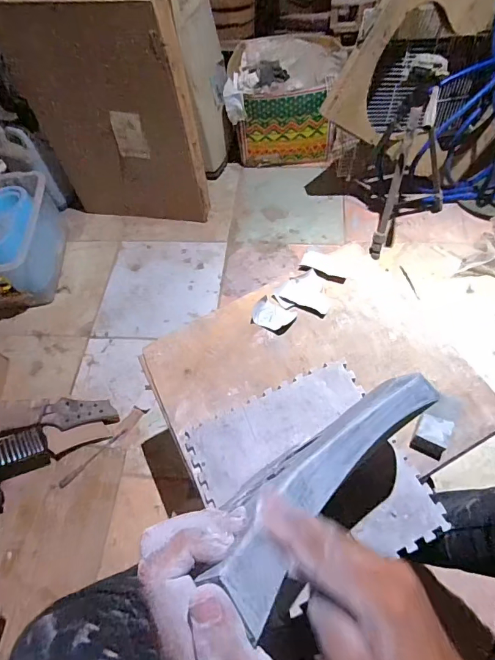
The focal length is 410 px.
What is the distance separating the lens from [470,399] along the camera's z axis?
0.678 metres

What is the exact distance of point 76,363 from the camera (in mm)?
1258

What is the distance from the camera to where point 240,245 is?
55.55 inches

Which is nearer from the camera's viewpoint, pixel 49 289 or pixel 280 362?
pixel 280 362

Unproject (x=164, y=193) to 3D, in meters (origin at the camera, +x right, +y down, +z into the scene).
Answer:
(-0.287, -0.470, 1.414)

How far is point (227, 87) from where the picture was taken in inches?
54.29

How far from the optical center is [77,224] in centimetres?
153.3

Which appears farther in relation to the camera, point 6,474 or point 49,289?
point 49,289

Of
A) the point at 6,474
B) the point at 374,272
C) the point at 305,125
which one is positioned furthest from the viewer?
the point at 305,125

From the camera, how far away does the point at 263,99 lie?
1.371 metres

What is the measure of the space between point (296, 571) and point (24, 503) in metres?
1.040

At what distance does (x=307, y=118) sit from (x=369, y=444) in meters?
1.331

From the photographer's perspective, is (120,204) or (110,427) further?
(120,204)

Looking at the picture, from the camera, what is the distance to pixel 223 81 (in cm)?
142.6

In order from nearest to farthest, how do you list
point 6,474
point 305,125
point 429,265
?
point 6,474, point 429,265, point 305,125

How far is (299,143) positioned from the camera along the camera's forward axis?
1.500 m

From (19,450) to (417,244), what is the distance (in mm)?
1318

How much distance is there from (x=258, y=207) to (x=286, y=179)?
17.5cm

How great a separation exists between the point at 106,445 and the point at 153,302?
46.8 centimetres

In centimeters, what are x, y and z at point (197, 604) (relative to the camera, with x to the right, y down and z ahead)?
(-2.3, 12.5, 18.7)

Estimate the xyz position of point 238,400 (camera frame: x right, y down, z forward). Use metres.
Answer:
(-0.016, 0.124, 0.723)

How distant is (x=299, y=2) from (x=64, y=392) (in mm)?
1569

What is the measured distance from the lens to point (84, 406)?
1.115 meters
